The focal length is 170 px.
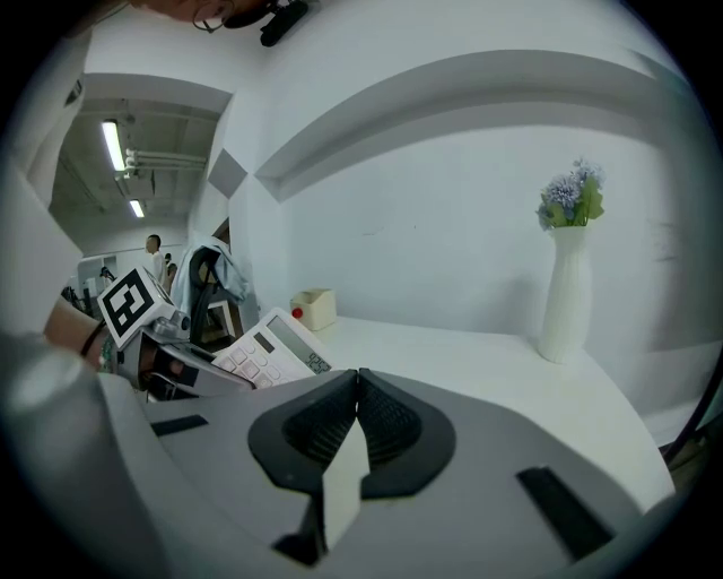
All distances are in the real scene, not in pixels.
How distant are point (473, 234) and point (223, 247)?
85.9 centimetres

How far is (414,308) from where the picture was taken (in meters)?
0.556

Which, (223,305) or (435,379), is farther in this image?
(223,305)

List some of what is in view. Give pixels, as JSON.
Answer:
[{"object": "flower vase", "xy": [564, 293]}]

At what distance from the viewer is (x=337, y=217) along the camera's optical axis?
677 mm

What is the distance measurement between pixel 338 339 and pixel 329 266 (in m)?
0.395

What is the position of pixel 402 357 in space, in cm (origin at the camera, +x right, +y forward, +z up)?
(7.9, 32.6, -14.6)

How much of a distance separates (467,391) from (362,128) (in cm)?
86.4

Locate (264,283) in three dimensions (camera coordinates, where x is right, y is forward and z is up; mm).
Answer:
(-533, 846, 15)

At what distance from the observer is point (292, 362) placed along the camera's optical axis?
0.165m

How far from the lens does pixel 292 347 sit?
16.9cm

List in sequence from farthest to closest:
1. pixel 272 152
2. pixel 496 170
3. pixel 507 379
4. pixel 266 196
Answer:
pixel 266 196
pixel 272 152
pixel 496 170
pixel 507 379

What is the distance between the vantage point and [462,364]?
0.893 feet

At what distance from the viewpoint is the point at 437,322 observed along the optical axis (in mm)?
516

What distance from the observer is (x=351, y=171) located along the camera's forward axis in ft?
1.978

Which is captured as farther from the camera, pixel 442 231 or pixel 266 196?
pixel 266 196

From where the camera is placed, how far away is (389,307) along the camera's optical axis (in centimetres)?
60.8

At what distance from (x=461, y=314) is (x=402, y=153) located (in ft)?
1.848
